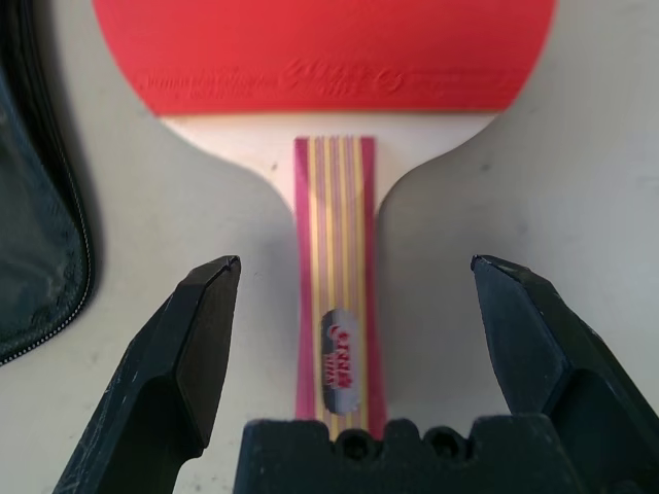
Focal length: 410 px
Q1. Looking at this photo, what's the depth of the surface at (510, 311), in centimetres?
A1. 10.0 cm

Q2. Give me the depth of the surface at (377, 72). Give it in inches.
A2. 4.8 in

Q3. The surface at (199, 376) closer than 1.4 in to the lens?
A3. nope

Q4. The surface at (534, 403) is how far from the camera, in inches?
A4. 3.4 in

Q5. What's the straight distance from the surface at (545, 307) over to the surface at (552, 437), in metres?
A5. 0.037 m

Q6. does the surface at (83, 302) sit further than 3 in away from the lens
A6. yep

